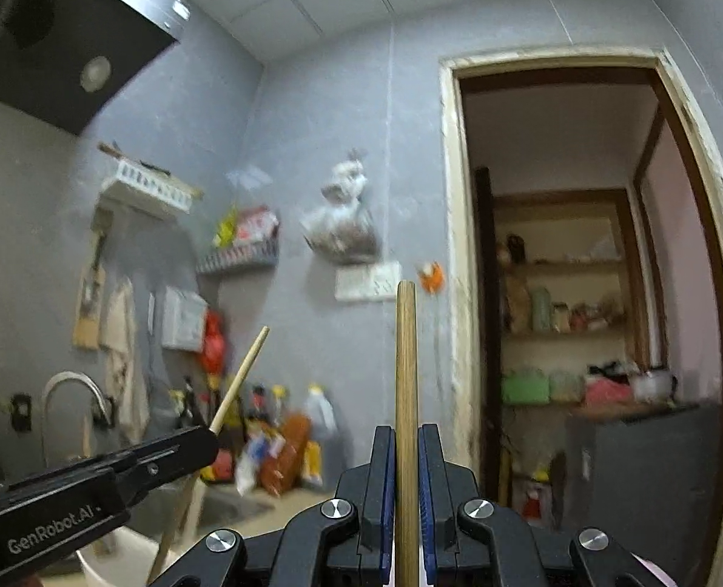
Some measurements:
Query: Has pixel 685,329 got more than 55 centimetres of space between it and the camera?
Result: yes
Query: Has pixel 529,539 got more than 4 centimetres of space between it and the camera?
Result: yes
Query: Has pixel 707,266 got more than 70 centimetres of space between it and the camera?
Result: yes
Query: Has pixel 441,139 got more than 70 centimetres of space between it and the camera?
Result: yes
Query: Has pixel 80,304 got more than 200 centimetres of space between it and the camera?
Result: no
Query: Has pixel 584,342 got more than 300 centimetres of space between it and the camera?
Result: no
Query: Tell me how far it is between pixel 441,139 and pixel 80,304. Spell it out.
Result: one hundred one centimetres
